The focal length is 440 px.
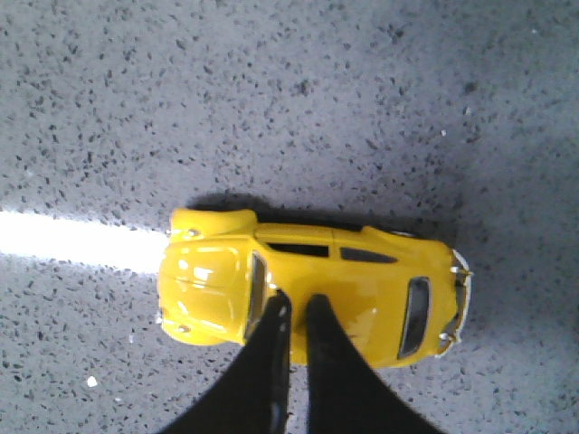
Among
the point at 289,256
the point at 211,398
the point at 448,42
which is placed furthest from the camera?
the point at 448,42

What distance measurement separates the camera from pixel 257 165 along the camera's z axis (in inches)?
6.46

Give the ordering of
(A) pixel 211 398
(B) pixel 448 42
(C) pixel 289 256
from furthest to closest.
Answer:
(B) pixel 448 42 → (C) pixel 289 256 → (A) pixel 211 398

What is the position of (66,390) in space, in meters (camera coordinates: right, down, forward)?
(-0.089, 0.072, 0.175)

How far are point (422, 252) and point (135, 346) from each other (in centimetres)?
11.4

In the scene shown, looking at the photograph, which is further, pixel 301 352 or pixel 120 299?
pixel 120 299

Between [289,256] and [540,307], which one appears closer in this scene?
[289,256]

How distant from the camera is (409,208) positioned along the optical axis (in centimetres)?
16.5

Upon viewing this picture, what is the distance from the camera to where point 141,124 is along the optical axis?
0.163 metres

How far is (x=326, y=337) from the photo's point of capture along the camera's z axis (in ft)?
0.298

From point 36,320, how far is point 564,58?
0.218 m

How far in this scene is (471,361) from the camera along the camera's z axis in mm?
171

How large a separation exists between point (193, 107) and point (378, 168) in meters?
0.072

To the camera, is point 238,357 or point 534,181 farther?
point 534,181

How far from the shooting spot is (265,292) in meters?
0.130

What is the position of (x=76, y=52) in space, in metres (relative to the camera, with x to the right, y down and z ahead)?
(-0.078, -0.056, 0.161)

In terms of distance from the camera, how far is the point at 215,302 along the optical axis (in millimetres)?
139

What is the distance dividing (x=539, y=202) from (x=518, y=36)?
0.060 meters

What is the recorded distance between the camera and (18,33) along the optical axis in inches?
6.31

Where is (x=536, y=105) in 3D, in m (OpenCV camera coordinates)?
(0.087, -0.037, 0.160)

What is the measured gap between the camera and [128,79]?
0.161 m

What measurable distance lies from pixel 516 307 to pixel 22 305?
0.617ft

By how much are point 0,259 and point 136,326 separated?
57mm
